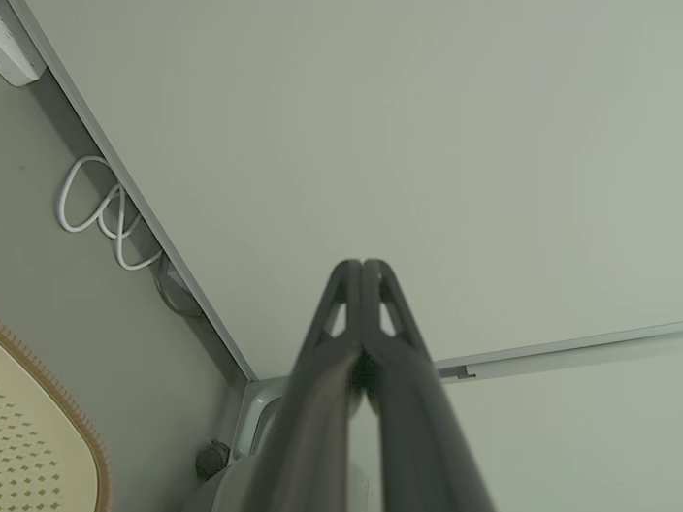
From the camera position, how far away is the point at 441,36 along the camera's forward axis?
1.825ft

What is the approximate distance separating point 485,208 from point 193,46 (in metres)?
0.453

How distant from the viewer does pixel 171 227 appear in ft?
2.505

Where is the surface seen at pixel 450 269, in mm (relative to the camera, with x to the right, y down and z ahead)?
(177, 21, 763)

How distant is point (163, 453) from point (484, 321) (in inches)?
22.67

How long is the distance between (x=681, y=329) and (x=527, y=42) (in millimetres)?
600

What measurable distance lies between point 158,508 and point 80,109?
23.71 inches

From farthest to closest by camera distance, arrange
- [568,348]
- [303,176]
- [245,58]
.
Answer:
[568,348] → [303,176] → [245,58]

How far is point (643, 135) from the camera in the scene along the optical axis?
601 mm

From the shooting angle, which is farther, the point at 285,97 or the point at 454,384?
the point at 454,384

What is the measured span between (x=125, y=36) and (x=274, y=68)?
18.7 cm

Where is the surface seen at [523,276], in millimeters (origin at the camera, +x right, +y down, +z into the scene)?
(297, 34, 760)

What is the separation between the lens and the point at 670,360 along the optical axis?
2.671 feet

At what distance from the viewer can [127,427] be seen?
28.57 inches

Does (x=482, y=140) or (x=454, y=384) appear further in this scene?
(x=454, y=384)

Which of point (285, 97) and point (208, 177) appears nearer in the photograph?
point (285, 97)

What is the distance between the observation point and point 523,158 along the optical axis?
0.638m

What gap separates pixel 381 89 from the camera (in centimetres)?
60.2

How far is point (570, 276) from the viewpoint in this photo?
751 millimetres

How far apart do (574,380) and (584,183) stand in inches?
16.28

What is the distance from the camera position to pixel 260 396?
0.967 meters

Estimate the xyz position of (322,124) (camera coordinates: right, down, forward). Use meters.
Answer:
(-0.026, -0.178, 0.637)

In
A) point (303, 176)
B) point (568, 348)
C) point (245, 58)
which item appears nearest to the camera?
point (245, 58)
